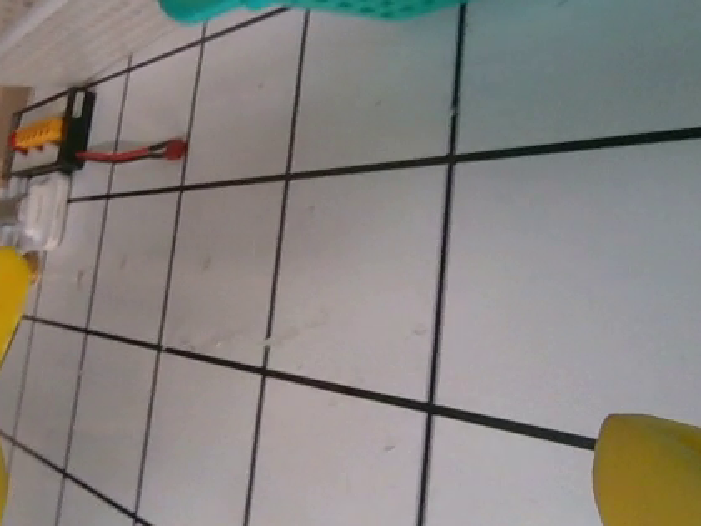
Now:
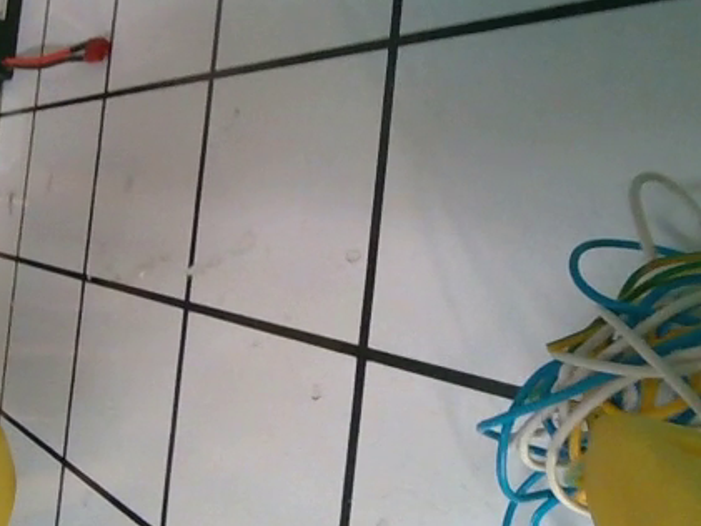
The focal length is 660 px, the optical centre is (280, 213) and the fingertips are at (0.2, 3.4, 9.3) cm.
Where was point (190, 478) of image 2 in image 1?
[267, 524]
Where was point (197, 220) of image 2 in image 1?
[274, 298]
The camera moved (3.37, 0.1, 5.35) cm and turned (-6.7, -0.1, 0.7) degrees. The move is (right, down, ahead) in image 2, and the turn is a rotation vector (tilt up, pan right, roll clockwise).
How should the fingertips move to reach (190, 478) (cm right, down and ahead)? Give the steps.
Same point in image 1: (267, 524)
Lens distortion: small
Corrected for the turn = (267, 524) rotated by (6.7, 0.1, -0.7) degrees = (272, 434)
Parallax in x = 272 - 190 = 82 px
Pixels from centre = 272 - 280 = -8 px
Depth = (focal length * move right - pixels from centre * move ahead) / parallax = (660 * 3.37 - (-8) * 5.35) / 82 = (2224.2 - (-42.8)) / 82 = 2267 / 82 = 27.6 cm
Right of the camera = (x - centre x) * depth / focal length = (190 - 280) * 27.6 / 660 = -3.8 cm
Down from the camera = (y - centre y) * depth / focal length = (478 - 213) * 27.6 / 660 = 11.1 cm
Offset = (right, down, depth) - fingertips = (-3.8, 11.1, 27.6) - (0.2, 3.4, 9.3) = (-4.0, 7.7, 18.3) cm
Between the fingers? no
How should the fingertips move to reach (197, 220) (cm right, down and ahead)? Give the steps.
Same point in image 1: (274, 298)
Lens distortion: small
Corrected for the turn = (274, 298) rotated by (6.7, 0.1, -0.7) degrees = (276, 220)
Parallax in x = 276 - 197 = 79 px
Pixels from centre = 276 - 280 = -4 px
Depth = (focal length * move right - pixels from centre * move ahead) / parallax = (660 * 3.37 - (-4) * 5.35) / 79 = (2224.2 - (-21.4)) / 79 = 2245.6 / 79 = 28.4 cm
Right of the camera = (x - centre x) * depth / focal length = (197 - 280) * 28.4 / 660 = -3.6 cm
Down from the camera = (y - centre y) * depth / focal length = (220 - 213) * 28.4 / 660 = 0.3 cm
Offset = (right, down, depth) - fingertips = (-3.6, 0.3, 28.4) - (0.2, 3.4, 9.3) = (-3.8, -3.1, 19.1) cm
Between the fingers? no
